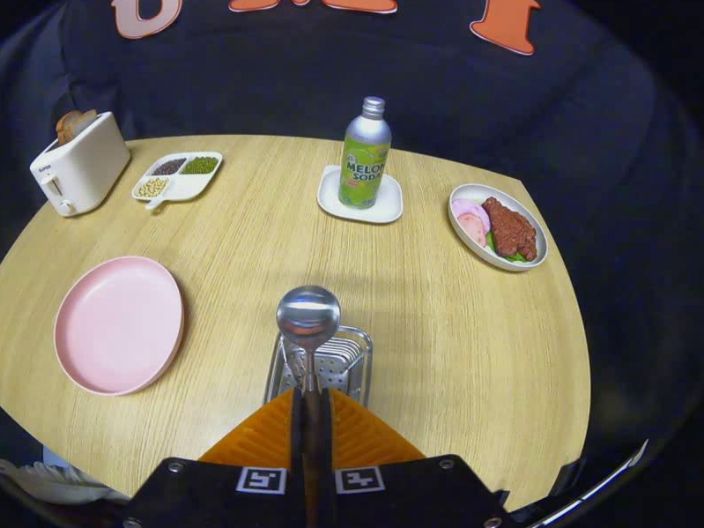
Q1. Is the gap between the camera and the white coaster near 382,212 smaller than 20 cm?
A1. no

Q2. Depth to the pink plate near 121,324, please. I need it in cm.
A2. 27.2 cm

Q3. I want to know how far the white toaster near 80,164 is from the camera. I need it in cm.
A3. 30.6 cm

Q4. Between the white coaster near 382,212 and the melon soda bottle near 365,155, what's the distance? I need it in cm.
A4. 12.0 cm

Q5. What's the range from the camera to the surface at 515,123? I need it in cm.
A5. 55.5 cm

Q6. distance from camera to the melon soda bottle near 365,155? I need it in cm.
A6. 36.4 cm

